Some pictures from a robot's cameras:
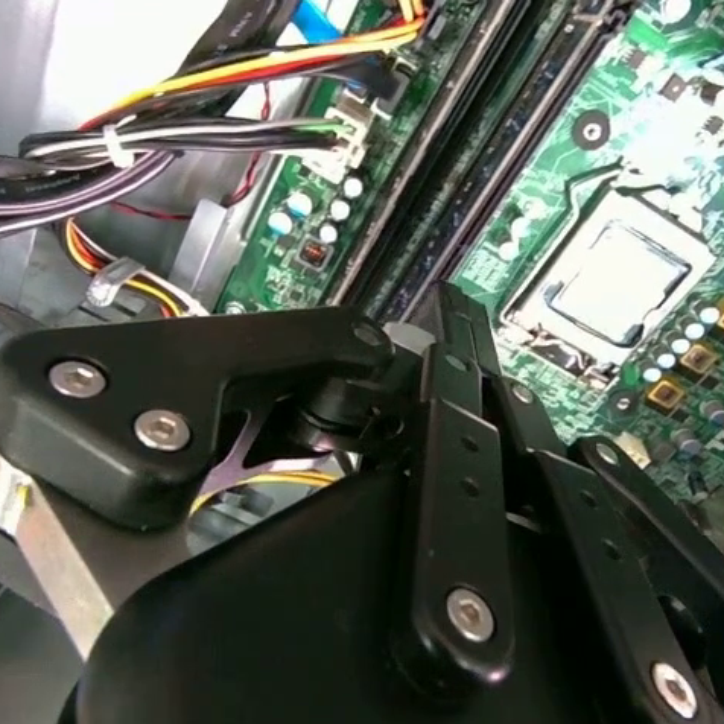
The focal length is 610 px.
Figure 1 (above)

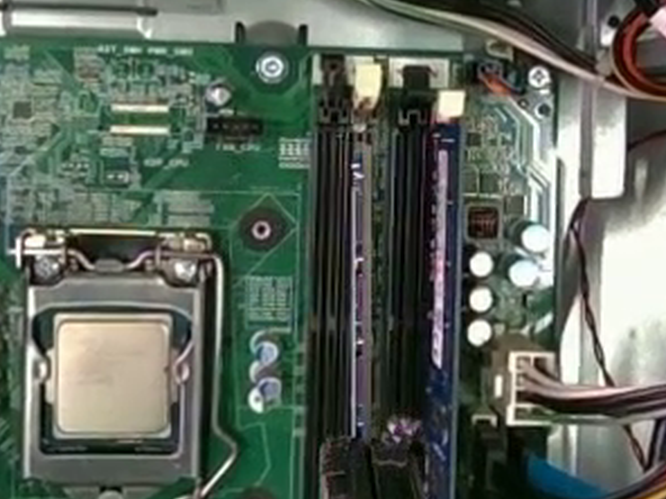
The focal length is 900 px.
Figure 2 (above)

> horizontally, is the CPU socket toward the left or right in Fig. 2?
left
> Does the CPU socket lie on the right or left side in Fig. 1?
right
